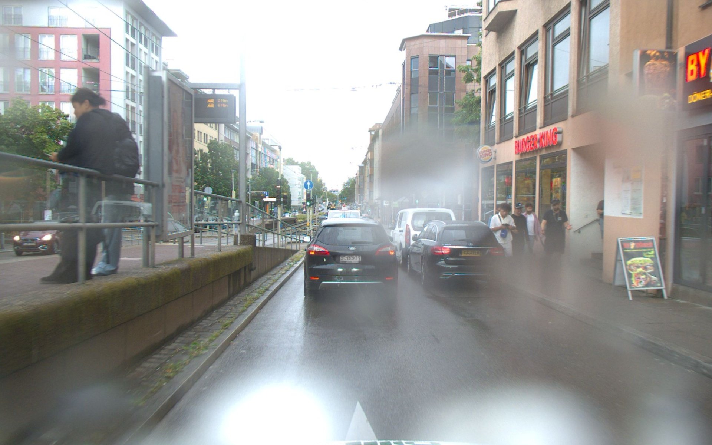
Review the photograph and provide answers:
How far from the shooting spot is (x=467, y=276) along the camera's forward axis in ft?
41.4

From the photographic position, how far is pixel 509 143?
20775 mm

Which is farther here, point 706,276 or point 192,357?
point 706,276

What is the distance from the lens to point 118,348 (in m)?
5.17

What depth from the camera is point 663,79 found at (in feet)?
32.6

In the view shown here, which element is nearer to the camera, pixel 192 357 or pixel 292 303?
pixel 192 357

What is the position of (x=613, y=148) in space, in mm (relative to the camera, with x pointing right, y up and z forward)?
(5315, 1426, 12666)

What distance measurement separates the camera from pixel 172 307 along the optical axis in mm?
6824

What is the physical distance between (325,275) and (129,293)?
5610 millimetres

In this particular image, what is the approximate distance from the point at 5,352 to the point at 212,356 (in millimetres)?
3204

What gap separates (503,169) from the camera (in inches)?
877

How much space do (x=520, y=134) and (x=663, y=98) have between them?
975 cm

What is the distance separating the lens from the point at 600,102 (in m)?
13.6

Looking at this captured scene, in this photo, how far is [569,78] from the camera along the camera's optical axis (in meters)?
15.2

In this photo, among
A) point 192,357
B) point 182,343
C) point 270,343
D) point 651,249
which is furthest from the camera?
point 651,249

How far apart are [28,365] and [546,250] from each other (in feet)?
41.2

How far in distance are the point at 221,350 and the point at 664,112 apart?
7980mm

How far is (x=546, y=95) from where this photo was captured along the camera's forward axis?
17.3m

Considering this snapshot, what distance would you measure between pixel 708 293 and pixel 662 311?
109cm

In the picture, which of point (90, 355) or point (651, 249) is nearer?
point (90, 355)

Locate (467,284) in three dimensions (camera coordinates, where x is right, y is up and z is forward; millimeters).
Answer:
(2222, -1334, 12658)

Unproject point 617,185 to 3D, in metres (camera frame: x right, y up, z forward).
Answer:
(5.33, 0.66, 12.45)

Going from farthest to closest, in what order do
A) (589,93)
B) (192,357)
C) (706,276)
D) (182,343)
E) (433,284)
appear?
(589,93) > (433,284) > (706,276) > (182,343) > (192,357)
